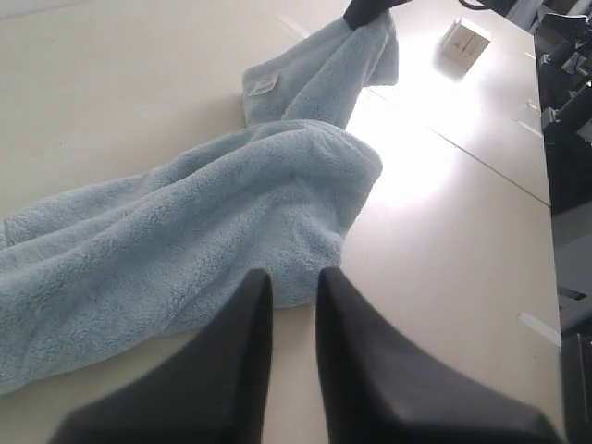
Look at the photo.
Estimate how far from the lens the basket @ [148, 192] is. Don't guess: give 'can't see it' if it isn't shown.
can't see it
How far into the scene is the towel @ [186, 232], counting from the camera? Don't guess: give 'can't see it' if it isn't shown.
31.0 cm or so.
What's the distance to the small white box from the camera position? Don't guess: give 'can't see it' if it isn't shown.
Close to 104.1 cm.
